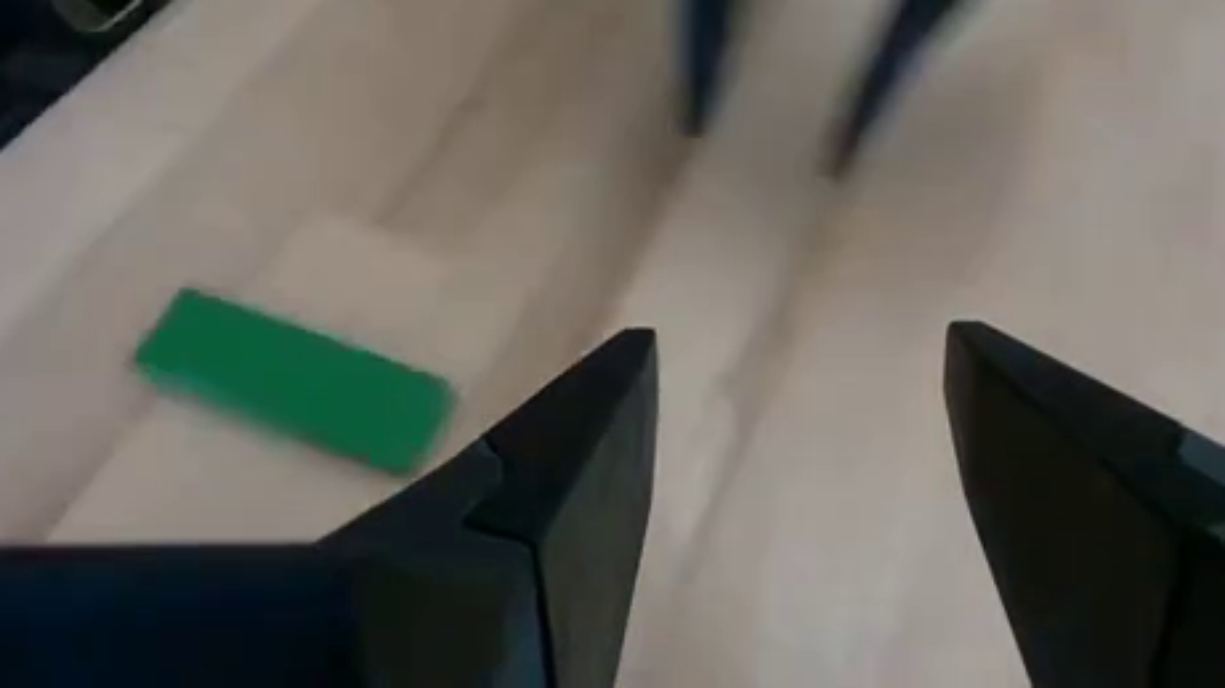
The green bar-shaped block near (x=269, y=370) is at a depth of 20.4 cm.
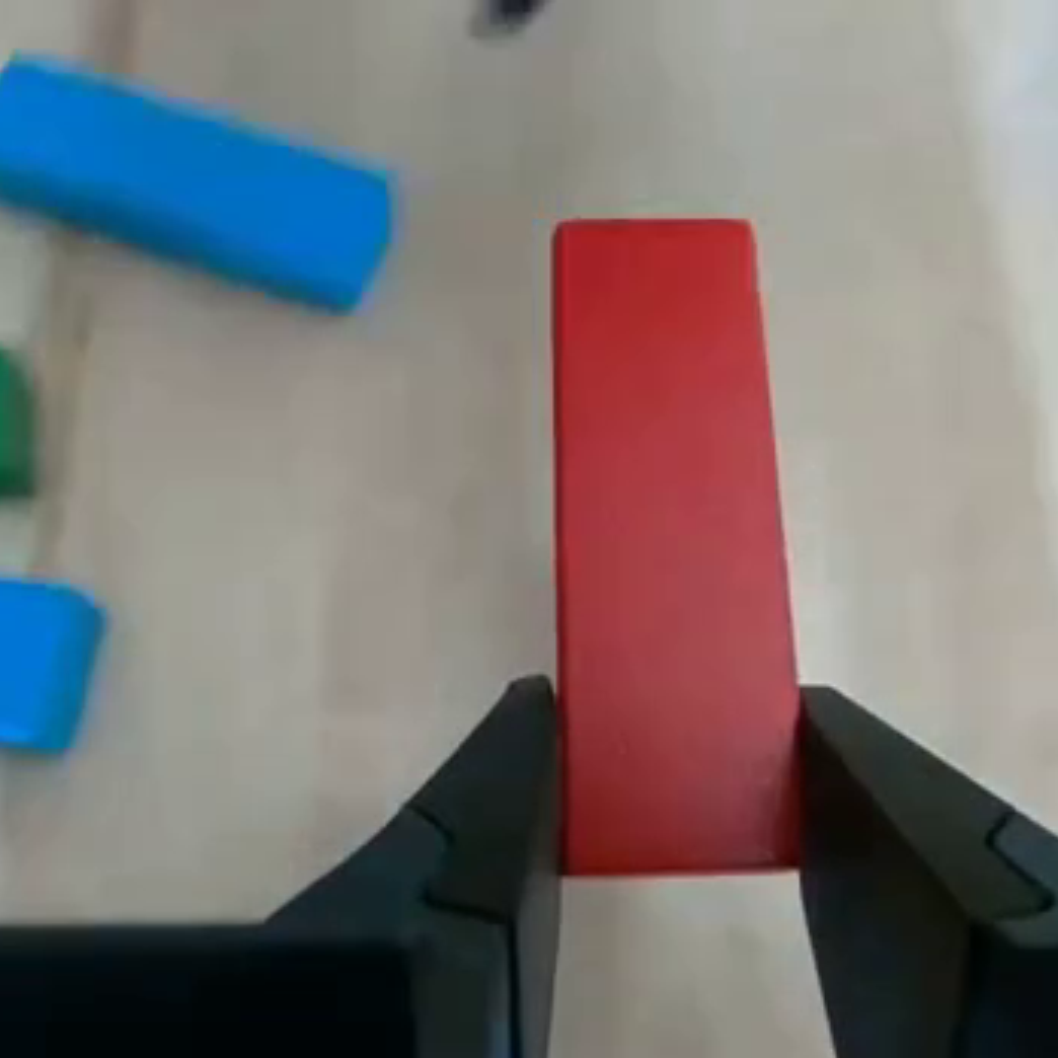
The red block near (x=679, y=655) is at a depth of 9.9 cm.
